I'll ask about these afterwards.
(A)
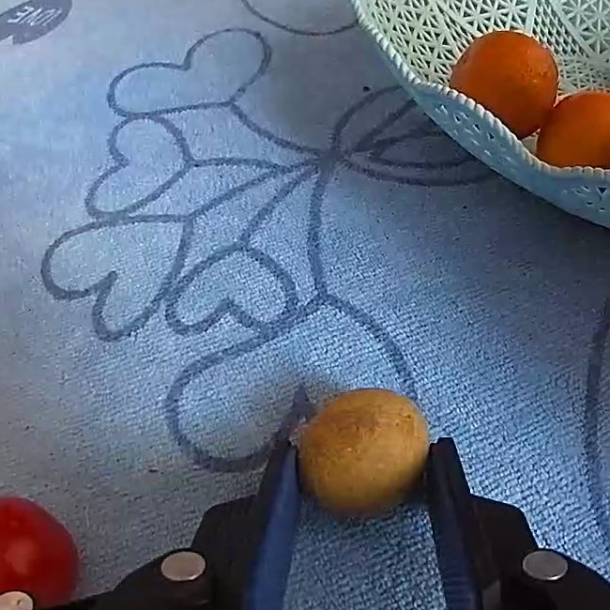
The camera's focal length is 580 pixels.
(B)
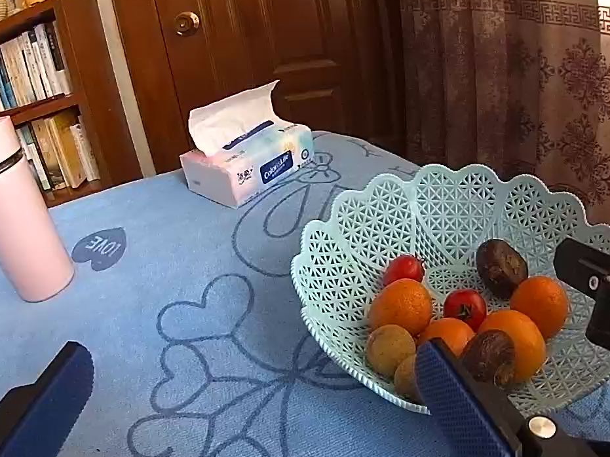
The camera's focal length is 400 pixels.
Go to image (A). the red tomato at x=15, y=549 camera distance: 9.5 centimeters
